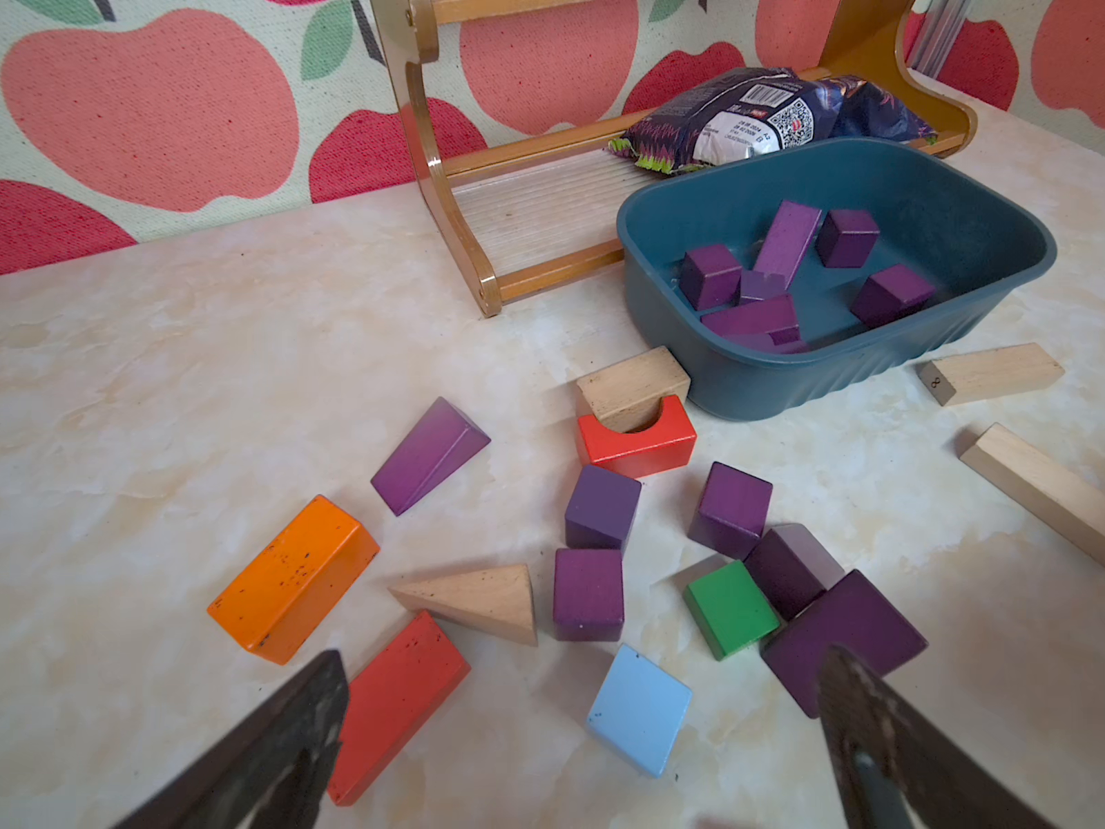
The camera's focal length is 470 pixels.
The answer for where the green block @ (729, 606) is vertically in the image relative to the shallow teal plastic storage bin @ (954, 231) is down.
Which way the plain wood block @ (1056, 496) moves to reach the green block @ (729, 606), left or right in the image: left.
Pushing the shallow teal plastic storage bin @ (954, 231) to the green block @ (729, 606) moves it, in depth from the camera, closer
Since the green block @ (729, 606) won't move, the shallow teal plastic storage bin @ (954, 231) must go to the left in the image to meet it.
To place the purple cube @ (733, 502) at the shallow teal plastic storage bin @ (954, 231), the robot would have to move it horizontally to the right in the image.
Looking at the image, the purple cube @ (733, 502) is positioned relative to the shallow teal plastic storage bin @ (954, 231) in this vertical direction: down.
The plain wood block @ (1056, 496) is the target; the vertical direction the shallow teal plastic storage bin @ (954, 231) needs to travel in the image is down.
